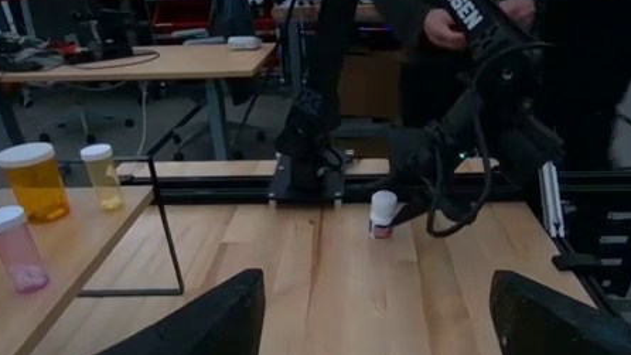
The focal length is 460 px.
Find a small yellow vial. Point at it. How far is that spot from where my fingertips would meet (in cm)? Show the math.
Where the fingertips would meet: at (386, 295), depth ≈ 11.0 cm
Small yellow vial: at (27, 161), depth ≈ 40.9 cm
Forward = object depth - fingertip depth = 40.9 - 11.0 = 29.9 cm
Right of the fingertips ≈ -29.5 cm
Down from the fingertips ≈ -6.7 cm
Straight-line distance = sqrt(forward^2 + right^2 + down^2) = sqrt(29.9^2 + (-29.5)^2 + (-6.7)^2) = 42.5 cm
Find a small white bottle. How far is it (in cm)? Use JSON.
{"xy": [384, 210], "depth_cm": 65.5}
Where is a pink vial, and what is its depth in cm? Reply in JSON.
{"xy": [3, 224], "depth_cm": 31.5}
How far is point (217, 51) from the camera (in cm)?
255.7
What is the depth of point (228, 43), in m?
2.596
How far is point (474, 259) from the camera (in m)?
0.628
